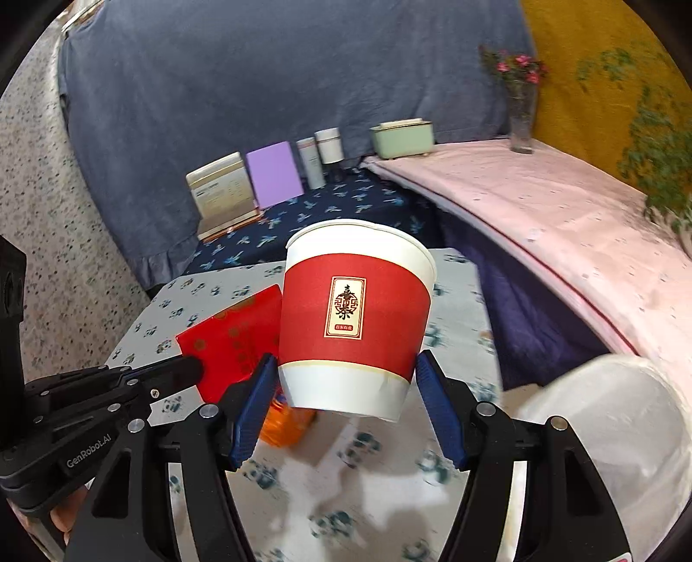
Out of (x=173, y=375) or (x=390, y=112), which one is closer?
(x=173, y=375)

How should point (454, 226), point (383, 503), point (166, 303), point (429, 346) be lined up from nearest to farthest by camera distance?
point (383, 503) → point (429, 346) → point (166, 303) → point (454, 226)

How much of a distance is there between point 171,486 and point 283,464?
0.470 ft

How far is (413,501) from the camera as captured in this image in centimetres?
15.6

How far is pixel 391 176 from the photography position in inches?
27.88

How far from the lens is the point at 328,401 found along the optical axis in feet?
0.302

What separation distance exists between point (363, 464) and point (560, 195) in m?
0.623

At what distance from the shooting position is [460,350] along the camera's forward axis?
26.0cm

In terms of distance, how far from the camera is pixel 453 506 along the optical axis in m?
0.143

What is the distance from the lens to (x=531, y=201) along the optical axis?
42.0cm

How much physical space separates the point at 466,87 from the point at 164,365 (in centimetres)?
116.3

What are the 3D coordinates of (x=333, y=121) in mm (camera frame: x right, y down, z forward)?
(-52, -599, 815)

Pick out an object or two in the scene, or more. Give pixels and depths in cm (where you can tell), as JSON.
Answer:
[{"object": "white-lined bin", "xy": [614, 432]}, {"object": "pale green box", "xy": [402, 138], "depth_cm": 72.7}, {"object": "purple card", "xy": [273, 173], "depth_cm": 85.5}, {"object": "red-and-white paper cup", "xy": [357, 320], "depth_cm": 10.3}]

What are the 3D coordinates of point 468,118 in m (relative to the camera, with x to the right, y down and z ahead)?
(0.480, -0.686, 0.829)

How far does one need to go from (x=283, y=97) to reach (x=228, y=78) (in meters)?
0.214

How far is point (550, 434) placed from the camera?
56 mm

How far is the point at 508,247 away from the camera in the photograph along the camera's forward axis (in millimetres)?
345

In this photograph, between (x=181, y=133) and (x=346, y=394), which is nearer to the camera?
(x=346, y=394)
